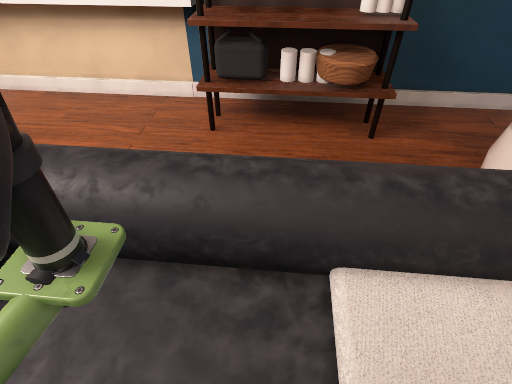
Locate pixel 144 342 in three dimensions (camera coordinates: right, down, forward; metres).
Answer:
(-0.170, 0.229, 0.475)

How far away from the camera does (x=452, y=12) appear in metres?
2.34

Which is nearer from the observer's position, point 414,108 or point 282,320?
point 282,320

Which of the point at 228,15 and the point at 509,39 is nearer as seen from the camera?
the point at 228,15

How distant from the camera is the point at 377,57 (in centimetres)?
206.9

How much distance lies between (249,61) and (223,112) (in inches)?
26.89

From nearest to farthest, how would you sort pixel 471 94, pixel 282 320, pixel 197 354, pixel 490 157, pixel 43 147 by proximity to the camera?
pixel 197 354 → pixel 282 320 → pixel 43 147 → pixel 490 157 → pixel 471 94

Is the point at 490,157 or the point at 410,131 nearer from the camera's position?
the point at 490,157

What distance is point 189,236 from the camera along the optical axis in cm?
52.0

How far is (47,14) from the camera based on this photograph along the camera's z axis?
8.649ft

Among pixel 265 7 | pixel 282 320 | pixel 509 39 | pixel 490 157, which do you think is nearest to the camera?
pixel 282 320

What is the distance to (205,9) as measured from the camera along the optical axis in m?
2.09

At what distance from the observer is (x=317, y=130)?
2.49m

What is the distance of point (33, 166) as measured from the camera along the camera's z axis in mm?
150

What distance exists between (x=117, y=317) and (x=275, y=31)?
2239mm

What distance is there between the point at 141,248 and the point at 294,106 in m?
2.48

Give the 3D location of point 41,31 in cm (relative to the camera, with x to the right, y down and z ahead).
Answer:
(-188.1, -140.7, 273.4)

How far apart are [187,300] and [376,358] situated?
30.0 centimetres

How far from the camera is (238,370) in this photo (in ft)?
1.46

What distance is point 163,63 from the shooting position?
2.81 meters

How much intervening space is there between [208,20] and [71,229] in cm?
200.9

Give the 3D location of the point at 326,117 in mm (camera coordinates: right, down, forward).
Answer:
(599, -633, 2649)

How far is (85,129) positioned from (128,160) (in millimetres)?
2304
